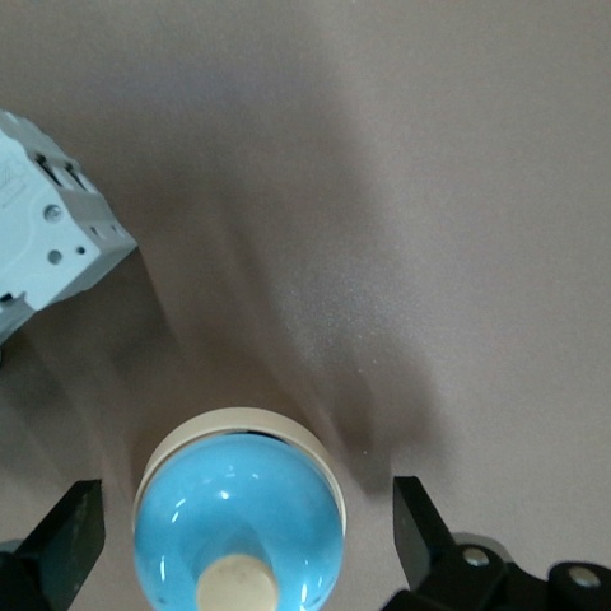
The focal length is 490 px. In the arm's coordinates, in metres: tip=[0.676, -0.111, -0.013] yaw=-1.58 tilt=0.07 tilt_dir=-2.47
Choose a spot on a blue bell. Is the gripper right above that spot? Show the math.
Blue bell: at (239, 522)
Where the gripper would land: (247, 486)
Error right in the image: about -0.002 m
Error up in the image: about 0.013 m, after correcting for the viewing angle (in raw pixels, the point is below the landing spot)
Image right, in the arm's axes = (cos(yaw), sin(yaw)) = (cos(-1.58), sin(-1.58)) = (-0.009, -1.000)
Image up, in the arm's axes = (-sin(yaw), cos(yaw)) = (1.000, -0.009)
Move = error right * image right + error up * image up = -0.002 * (-0.009, -1.000) + 0.013 * (1.000, -0.009) = (0.013, 0.002) m
Target = tip + move = (0.676, -0.111) + (0.013, 0.002) = (0.689, -0.109) m
Length of the move = sqrt(0.013^2 + 0.002^2) = 0.013 m
Lined up (within 0.02 m)? 0.013 < 0.02, so yes
